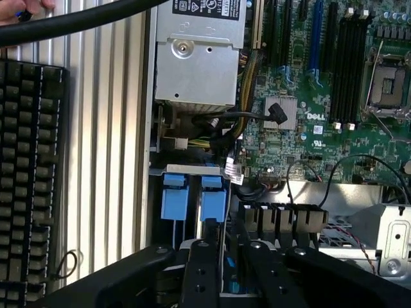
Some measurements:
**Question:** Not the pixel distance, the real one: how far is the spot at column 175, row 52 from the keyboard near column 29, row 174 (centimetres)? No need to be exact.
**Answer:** 27 cm

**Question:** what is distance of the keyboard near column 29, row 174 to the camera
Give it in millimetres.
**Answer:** 326 mm

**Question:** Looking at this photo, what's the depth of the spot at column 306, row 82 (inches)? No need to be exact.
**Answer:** 14 in

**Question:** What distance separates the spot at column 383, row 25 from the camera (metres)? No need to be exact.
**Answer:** 0.35 m

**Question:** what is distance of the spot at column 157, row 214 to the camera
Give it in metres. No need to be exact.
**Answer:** 0.23 m

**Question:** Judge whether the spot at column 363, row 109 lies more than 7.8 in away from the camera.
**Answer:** Yes

